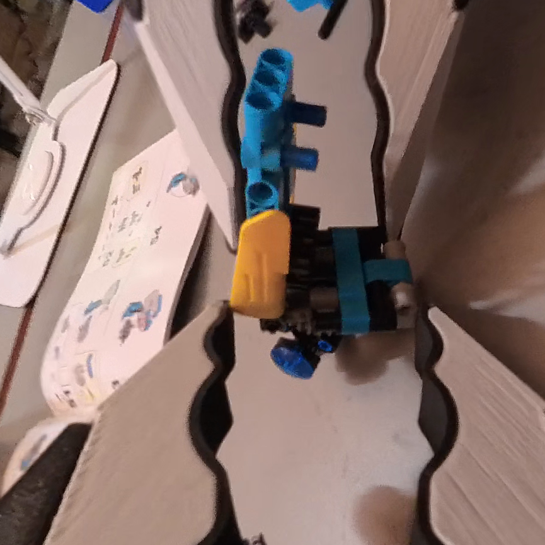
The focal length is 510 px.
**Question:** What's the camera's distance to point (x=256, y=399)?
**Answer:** 0.203 m.

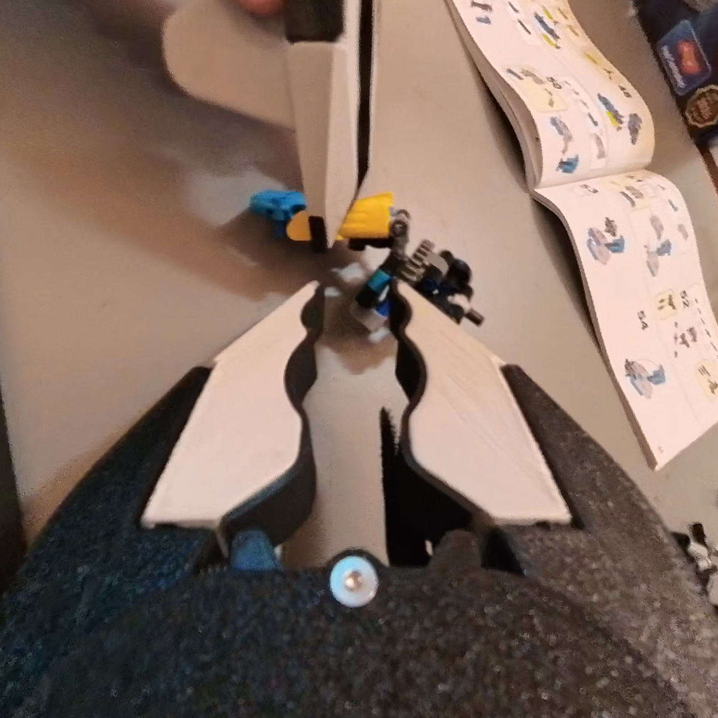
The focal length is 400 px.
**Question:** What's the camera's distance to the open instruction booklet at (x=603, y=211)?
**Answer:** 0.247 m.

